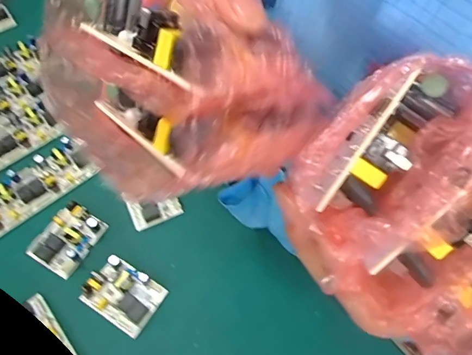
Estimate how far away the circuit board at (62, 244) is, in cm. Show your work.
Edges: (88, 210), (44, 266)
Physical size ≈ 8.8 cm
Apparent size = sqrt((88 - 44)^2 + (266 - 210)^2) = 71 px
Focal length ≈ 400 px
Distance from the camera = focal length * physical size / apparent size = 400 * 8.8 / 71 = 49.6 cm
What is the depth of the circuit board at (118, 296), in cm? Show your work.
Edges: (91, 272), (152, 316)
Physical size ≈ 8.7 cm
Apparent size = sqrt((152 - 91)^2 + (316 - 272)^2) = 75 px
Distance from the camera = focal length * physical size / apparent size = 400 * 8.7 / 75 = 46.4 cm
